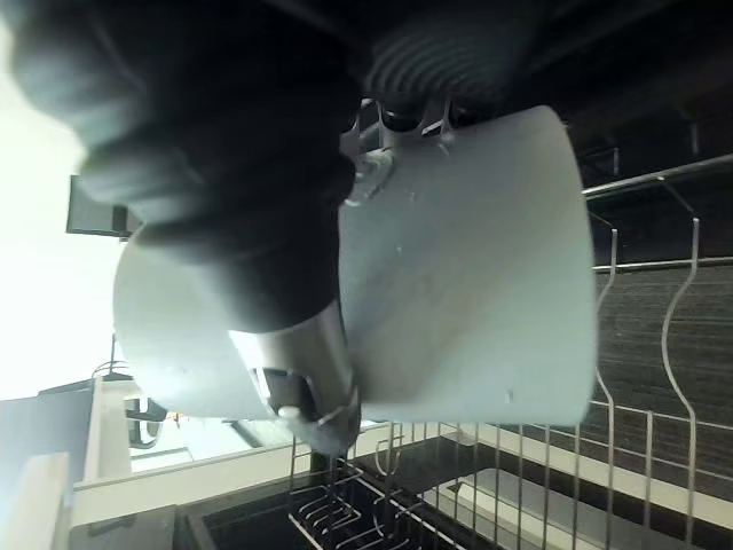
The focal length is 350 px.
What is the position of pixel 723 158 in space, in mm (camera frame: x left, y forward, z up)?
(-179, 164, 64)

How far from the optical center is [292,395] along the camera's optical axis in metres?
0.078

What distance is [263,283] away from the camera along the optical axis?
64mm

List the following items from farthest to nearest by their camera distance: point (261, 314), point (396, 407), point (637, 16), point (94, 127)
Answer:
point (637, 16) > point (396, 407) > point (261, 314) > point (94, 127)

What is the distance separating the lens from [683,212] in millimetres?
211

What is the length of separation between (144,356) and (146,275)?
0.080 feet

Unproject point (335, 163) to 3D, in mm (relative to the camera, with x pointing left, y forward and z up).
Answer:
(4, 61, 22)

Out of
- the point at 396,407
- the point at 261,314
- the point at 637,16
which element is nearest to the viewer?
the point at 261,314

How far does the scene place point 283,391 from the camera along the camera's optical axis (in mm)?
78

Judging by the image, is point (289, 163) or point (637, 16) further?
point (637, 16)

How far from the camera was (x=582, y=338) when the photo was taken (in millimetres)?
74

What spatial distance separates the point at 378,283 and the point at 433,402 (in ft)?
0.114

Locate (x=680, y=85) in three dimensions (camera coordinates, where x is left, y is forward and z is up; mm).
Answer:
(-152, 158, 96)

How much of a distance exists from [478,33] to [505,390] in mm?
75

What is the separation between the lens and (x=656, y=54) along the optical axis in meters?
0.151

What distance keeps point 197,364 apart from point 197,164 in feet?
0.221

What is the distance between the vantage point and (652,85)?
162 mm

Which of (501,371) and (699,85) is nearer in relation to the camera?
(501,371)

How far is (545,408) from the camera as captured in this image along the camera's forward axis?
0.262ft

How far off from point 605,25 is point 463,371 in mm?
155

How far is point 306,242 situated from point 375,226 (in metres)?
0.032

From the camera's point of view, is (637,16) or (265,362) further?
(637,16)

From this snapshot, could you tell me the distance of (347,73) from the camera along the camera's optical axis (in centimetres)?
5.5
